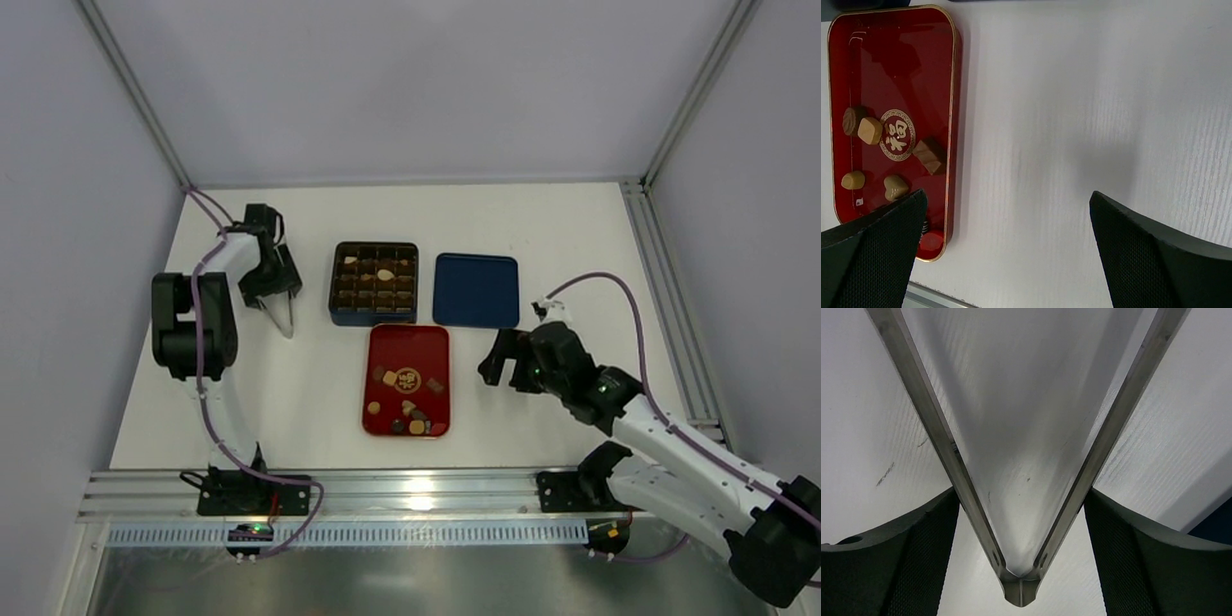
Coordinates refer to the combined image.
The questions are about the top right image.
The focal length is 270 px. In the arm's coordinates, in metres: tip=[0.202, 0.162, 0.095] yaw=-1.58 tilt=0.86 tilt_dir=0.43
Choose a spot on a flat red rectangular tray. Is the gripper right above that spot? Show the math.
Flat red rectangular tray: at (894, 55)
Going straight down, the gripper lands at: (1053, 176)
Error right in the picture ≈ -0.168 m
Error up in the picture ≈ 0.113 m
Picture right, in the arm's axes = (cos(yaw), sin(yaw)) = (cos(-1.58), sin(-1.58)) = (-0.009, -1.000)
Picture up, in the arm's axes = (-sin(yaw), cos(yaw)) = (1.000, -0.009)
Move = error right × picture right + error up × picture up = -0.168 × (-0.009, -1.000) + 0.113 × (1.000, -0.009) = (0.115, 0.167) m
New position = tip + move = (0.202, 0.162) + (0.115, 0.167) = (0.317, 0.329) m
Distance to move = √(0.115² + 0.167²) = 0.203 m
Lined up (within 0.02 m)? 0.203 ≥ 0.02, so no
